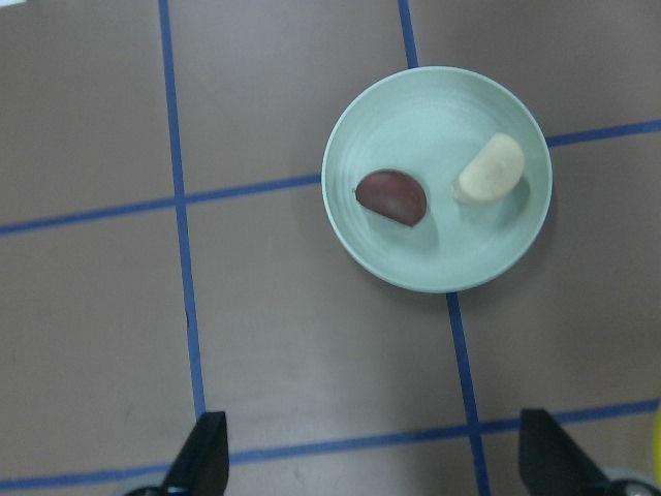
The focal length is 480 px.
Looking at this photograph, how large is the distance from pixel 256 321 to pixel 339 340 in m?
0.079

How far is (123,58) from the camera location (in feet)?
1.603

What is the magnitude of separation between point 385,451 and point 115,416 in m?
0.253

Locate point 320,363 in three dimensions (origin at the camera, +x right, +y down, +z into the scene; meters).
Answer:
(-0.013, 0.106, 0.435)

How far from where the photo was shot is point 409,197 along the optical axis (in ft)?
1.316

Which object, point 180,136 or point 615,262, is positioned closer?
point 615,262

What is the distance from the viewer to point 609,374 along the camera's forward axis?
0.412 m

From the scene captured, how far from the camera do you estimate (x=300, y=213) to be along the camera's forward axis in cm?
45.3

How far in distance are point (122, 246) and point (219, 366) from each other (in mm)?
151

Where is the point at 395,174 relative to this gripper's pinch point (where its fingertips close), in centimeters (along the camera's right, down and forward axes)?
(3.9, -12.1, 24.7)

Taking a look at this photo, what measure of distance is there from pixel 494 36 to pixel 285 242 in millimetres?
279

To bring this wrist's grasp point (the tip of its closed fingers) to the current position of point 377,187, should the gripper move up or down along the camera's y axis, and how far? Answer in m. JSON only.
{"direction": "up", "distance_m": 0.109}

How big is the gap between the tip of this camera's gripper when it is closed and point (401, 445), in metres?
0.289

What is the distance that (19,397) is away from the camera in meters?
0.457

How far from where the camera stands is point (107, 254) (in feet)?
1.527

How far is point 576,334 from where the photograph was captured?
41.8 cm

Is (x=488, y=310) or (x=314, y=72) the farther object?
(x=314, y=72)

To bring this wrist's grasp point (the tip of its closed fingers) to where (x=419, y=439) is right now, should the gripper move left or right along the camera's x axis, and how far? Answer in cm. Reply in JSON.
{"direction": "right", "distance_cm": 6.3}

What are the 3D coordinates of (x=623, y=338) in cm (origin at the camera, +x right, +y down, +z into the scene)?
(25.1, 7.9, 41.4)

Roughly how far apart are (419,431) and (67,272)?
36.7cm

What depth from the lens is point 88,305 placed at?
0.461m

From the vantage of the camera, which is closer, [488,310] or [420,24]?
[488,310]

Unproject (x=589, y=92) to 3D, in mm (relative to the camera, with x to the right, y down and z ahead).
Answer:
(235, -143, 440)

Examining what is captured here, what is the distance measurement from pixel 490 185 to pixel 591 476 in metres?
0.315

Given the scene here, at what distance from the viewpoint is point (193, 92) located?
477mm
